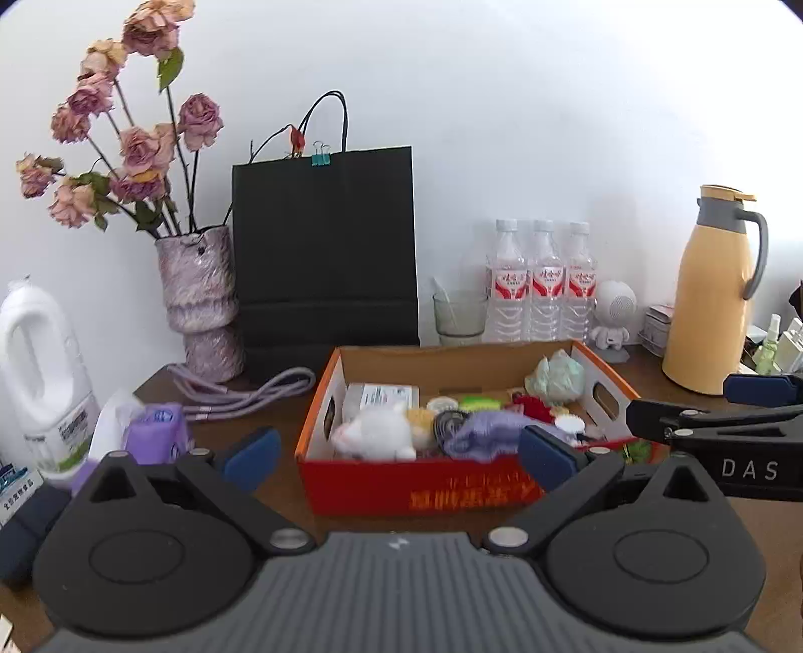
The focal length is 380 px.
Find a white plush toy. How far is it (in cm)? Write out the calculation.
Pixel: (380, 434)
Opposite edges: (330, 439), (411, 431)
Span in pixels = sqrt((411 - 330)^2 + (439 - 431)^2) = 81 px
Real span ≈ 6.1 cm
Depth = focal length * real span / span in pixels = 380 * 6.1 / 81 = 28.6 cm
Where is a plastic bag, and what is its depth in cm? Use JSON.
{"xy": [558, 379], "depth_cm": 42.7}
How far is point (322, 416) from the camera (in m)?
0.353
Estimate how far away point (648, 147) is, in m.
0.506
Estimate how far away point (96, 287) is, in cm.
58.1
